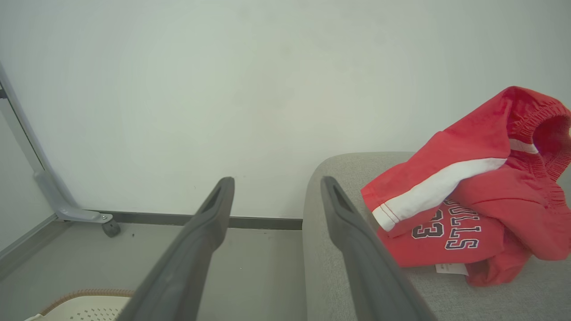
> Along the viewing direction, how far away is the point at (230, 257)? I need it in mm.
It's 672mm away.
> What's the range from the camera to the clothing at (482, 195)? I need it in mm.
Its depth is about 194mm.
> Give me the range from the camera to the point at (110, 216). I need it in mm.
That's 736mm.
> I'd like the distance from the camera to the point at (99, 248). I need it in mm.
It's roughly 695mm from the lens.
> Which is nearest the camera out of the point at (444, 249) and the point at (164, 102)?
Closer: the point at (444, 249)
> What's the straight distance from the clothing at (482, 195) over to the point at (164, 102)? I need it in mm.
I get 668mm.
